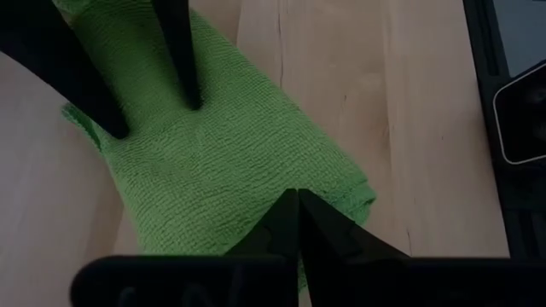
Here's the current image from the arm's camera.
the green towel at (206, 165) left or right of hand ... left
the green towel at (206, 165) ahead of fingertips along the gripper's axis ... 2 centimetres
